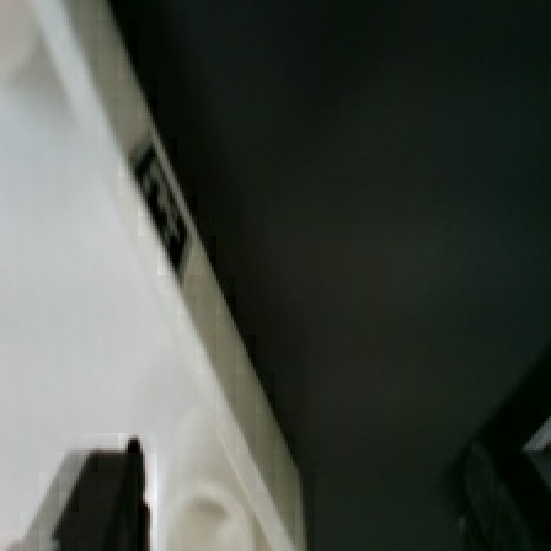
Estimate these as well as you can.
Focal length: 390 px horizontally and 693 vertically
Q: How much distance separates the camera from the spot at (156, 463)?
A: approx. 15.5 cm
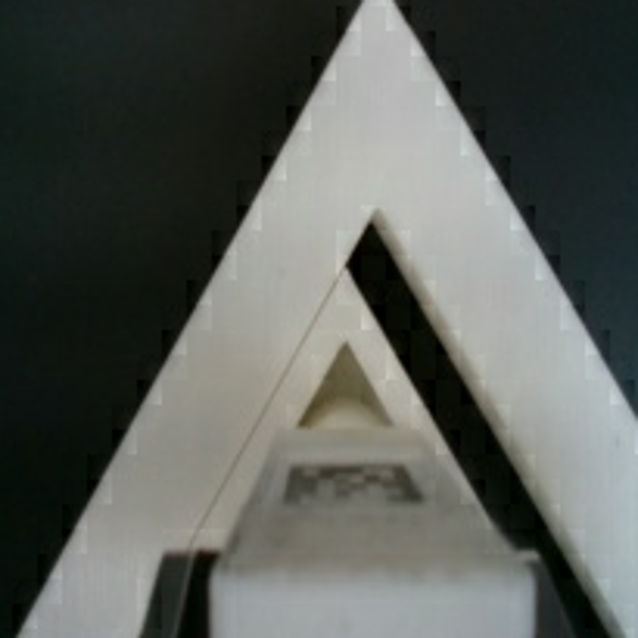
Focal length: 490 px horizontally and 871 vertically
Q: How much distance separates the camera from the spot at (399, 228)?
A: approx. 10.6 cm
